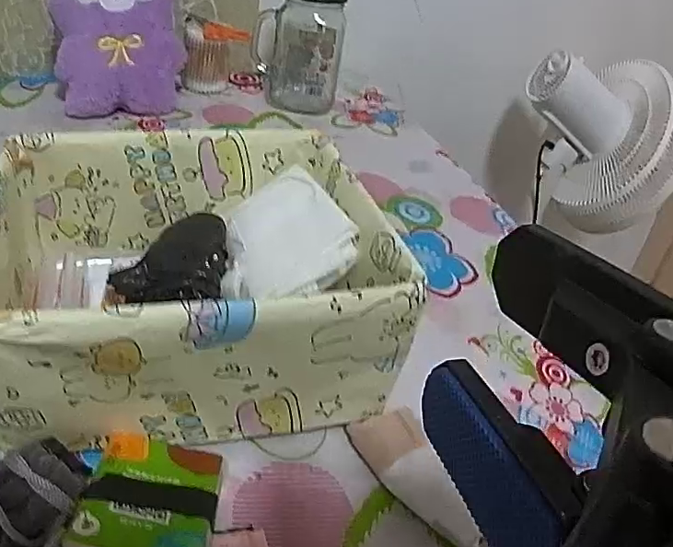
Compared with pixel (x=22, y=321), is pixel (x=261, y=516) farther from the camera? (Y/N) Y
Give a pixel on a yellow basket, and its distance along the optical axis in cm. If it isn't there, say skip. (x=193, y=361), 22cm
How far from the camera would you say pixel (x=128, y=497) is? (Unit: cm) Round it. ~20cm
